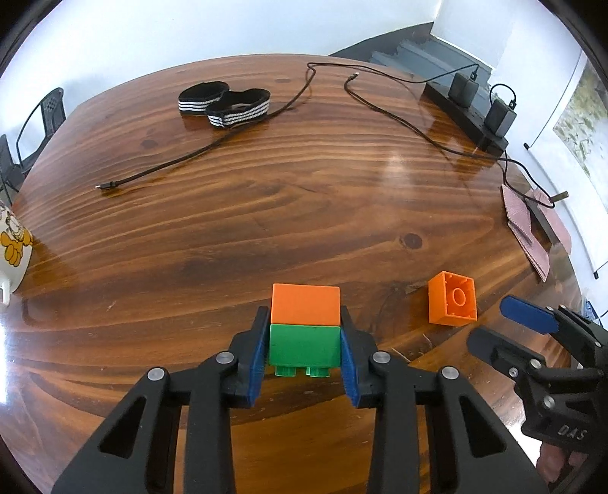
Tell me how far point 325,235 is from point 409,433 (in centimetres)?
13.5

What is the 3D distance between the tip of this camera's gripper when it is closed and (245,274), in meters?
0.04

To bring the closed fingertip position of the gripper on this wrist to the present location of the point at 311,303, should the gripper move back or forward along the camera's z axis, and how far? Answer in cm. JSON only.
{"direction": "back", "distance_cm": 2.9}

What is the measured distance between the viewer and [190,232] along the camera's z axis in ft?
0.50

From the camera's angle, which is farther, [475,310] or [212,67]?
[212,67]

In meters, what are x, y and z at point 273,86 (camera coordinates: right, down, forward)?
(-0.039, -0.245, 0.277)

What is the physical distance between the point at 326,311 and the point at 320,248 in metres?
0.06

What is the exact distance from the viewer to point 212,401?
0.05 metres

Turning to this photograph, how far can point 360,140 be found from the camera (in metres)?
0.23

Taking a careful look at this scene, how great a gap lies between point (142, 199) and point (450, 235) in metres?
0.27

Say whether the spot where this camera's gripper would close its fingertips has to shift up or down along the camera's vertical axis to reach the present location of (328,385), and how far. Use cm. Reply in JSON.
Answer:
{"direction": "down", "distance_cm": 3.9}

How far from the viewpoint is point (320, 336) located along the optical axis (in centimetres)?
9.6

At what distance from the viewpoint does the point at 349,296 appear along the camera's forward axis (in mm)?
143

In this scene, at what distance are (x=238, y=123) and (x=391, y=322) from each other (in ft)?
0.76

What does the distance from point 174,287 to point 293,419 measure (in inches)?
4.19

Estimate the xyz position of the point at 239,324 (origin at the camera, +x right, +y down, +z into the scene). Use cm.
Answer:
(-3.5, 4.1, 12.7)

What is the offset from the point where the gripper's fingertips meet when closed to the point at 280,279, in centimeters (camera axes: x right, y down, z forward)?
(-1.2, -1.9, 1.3)

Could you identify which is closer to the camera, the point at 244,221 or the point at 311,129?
the point at 244,221

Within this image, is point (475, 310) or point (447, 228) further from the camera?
point (447, 228)

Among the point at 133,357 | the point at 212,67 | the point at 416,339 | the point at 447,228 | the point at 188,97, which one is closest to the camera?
the point at 133,357

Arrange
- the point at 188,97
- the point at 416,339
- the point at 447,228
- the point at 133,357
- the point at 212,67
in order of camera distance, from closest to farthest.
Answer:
the point at 133,357, the point at 416,339, the point at 447,228, the point at 188,97, the point at 212,67

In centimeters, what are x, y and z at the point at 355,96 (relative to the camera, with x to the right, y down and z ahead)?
(8.5, -23.9, 28.9)

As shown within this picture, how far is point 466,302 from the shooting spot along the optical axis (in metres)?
0.13

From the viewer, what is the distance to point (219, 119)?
7.80 inches

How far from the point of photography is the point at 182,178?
0.574 feet

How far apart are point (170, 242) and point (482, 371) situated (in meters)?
0.26

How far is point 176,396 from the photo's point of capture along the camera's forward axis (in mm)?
61
